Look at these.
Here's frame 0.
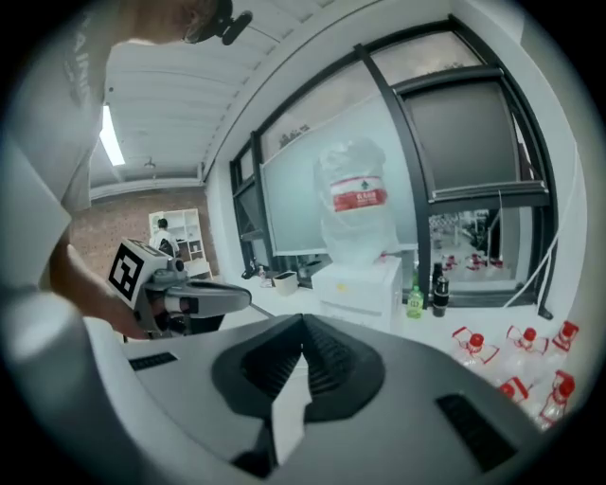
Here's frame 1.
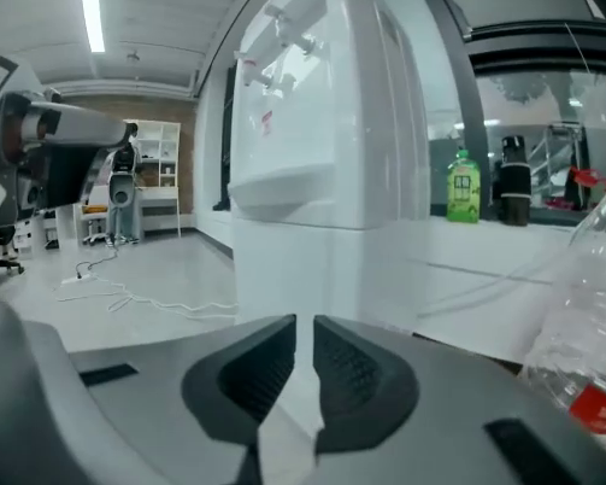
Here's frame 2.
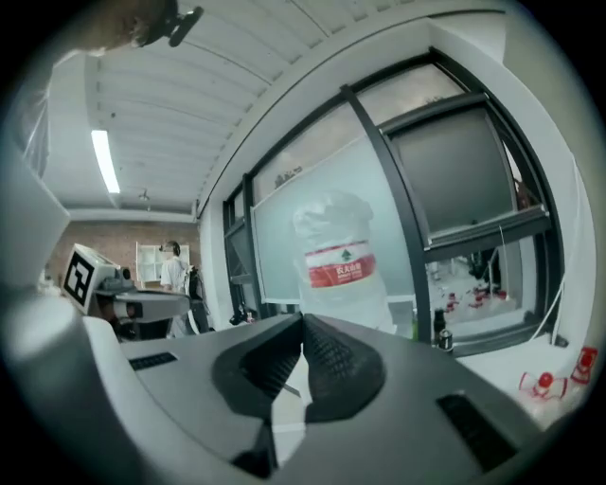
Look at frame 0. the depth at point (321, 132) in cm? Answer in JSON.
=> {"answer_cm": 111.6}
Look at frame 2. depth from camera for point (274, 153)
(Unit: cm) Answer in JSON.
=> {"answer_cm": 157.4}
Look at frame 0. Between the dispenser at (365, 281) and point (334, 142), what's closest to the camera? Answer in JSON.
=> {"answer": "dispenser at (365, 281)"}
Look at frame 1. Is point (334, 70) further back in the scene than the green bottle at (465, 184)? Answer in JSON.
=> {"answer": false}
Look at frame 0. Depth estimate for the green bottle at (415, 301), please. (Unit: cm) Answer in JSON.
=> {"answer_cm": 69.9}
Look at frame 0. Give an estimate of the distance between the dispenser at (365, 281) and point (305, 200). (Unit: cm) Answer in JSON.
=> {"answer_cm": 114.5}
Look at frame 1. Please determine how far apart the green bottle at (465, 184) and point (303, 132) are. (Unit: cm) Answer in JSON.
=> {"answer_cm": 48.1}
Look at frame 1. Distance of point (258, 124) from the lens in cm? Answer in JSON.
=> {"answer_cm": 29.0}
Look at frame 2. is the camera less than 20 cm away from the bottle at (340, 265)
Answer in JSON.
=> {"answer": false}
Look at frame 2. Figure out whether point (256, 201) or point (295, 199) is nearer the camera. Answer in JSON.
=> {"answer": "point (295, 199)"}
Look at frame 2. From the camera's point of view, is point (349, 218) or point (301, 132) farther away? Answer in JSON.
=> {"answer": "point (301, 132)"}
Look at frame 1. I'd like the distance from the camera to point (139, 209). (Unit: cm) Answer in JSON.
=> {"answer_cm": 217.1}
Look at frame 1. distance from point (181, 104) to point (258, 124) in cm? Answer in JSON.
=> {"answer_cm": 370.9}
